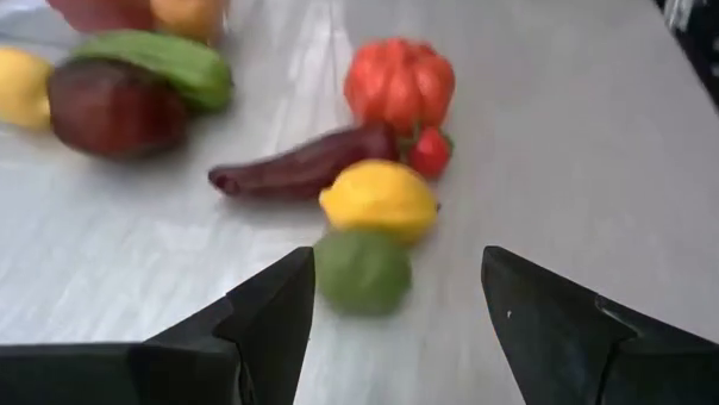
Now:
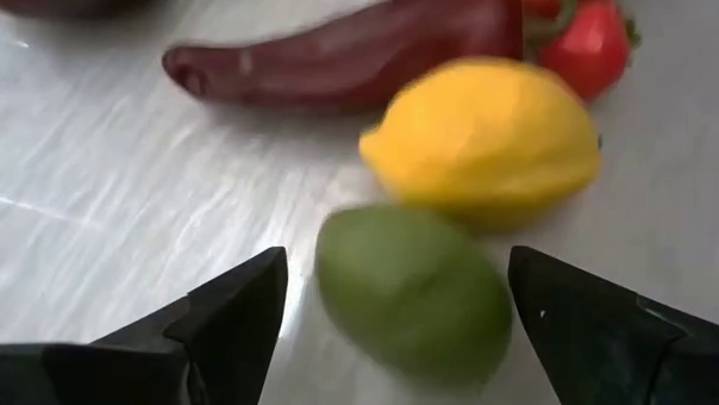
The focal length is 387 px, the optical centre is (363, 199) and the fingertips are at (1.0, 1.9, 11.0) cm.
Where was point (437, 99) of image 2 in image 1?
[358, 177]
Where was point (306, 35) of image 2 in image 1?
[292, 154]
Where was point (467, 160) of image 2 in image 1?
[374, 205]
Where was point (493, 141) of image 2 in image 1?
[385, 195]
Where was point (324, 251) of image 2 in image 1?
[318, 257]
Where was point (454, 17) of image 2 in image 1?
[363, 140]
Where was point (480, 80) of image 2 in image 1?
[376, 168]
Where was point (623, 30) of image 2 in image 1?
[444, 141]
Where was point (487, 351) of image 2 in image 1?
[400, 286]
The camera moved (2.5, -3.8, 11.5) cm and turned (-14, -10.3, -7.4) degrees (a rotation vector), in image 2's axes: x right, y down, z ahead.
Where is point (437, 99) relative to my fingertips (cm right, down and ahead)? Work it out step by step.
In image 1: (358, 177)
Lens distortion: small, but the parallax is too slight for a reliable depth
Depth by eye ≈ 11.3 cm
Right of the camera = (x - centre x) × depth / focal length = (437 - 363) × 11.3 / 387 = 2.2 cm
Down from the camera = (y - centre y) × depth / focal length = (99 - 199) × 11.3 / 387 = -2.9 cm
From the fingertips = (right, down, depth) - fingertips = (2.2, -2.9, 11.3) - (1.0, 1.9, 11.0) = (1.2, -4.8, 0.3) cm
Is that point where the fingertips would close? no
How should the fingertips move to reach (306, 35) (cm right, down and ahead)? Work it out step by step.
In image 1: (292, 154)
Lens distortion: small
Without the rotation = (292, 154) rotated by (14, 10.3, 7.4) degrees = (373, 50)
Shift in x = 373 - 306 = 67 px
Pixels from centre = 373 - 363 = 10 px
Depth = (focal length × move right - pixels from centre × move ahead) / shift = (387 × 2.5 - 10 × 11.5) / 67 = (967.5 - 115) / 67 = 852.5 / 67 = 12.7 cm
Right of the camera = (x - centre x) × depth / focal length = (306 - 363) × 12.7 / 387 = -1.9 cm
Down from the camera = (y - centre y) × depth / focal length = (35 - 199) × 12.7 / 387 = -5.4 cm
From the fingertips = (right, down, depth) - fingertips = (-1.9, -5.4, 12.7) - (1.0, 1.9, 11.0) = (-2.9, -7.3, 1.7) cm
Is that point where the fingertips would close? no
